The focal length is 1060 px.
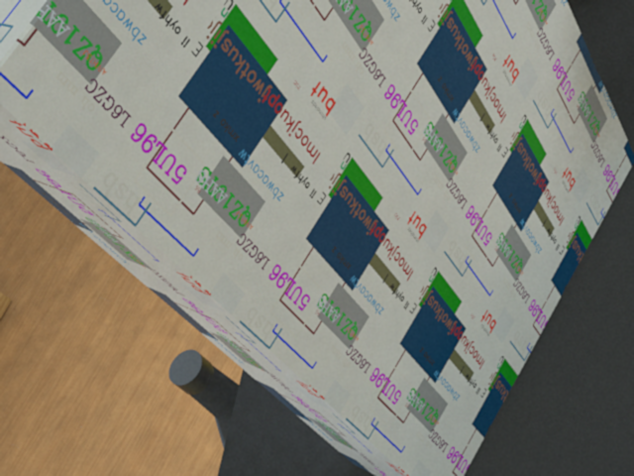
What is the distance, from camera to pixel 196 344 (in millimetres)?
2191

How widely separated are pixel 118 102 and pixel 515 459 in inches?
10.44

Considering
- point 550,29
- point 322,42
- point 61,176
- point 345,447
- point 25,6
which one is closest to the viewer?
point 25,6

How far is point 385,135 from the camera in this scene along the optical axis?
14.93 inches

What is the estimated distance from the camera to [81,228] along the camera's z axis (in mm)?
356

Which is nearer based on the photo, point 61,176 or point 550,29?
point 61,176

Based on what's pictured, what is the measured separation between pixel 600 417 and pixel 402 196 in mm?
147

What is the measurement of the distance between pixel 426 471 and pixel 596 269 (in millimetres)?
131

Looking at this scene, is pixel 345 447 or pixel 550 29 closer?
pixel 550 29

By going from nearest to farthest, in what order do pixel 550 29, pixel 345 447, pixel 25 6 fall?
pixel 25 6 < pixel 550 29 < pixel 345 447

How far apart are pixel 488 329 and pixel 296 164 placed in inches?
6.05

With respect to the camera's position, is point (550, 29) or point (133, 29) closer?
point (133, 29)

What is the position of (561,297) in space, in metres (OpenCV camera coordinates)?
(0.116, 0.028, 0.504)

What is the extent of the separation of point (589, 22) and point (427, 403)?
26.4 centimetres

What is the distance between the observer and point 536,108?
44.8 centimetres

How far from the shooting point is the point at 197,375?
795 millimetres

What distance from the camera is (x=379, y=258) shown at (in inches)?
15.50

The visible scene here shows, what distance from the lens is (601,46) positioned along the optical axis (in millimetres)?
577

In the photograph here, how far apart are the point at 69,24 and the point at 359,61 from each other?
0.379 ft

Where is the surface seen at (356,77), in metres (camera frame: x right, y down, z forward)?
(0.013, -0.054, 0.360)

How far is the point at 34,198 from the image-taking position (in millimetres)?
2756

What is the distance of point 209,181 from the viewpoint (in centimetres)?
32.3

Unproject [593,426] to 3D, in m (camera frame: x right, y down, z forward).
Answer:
(0.120, 0.082, 0.460)
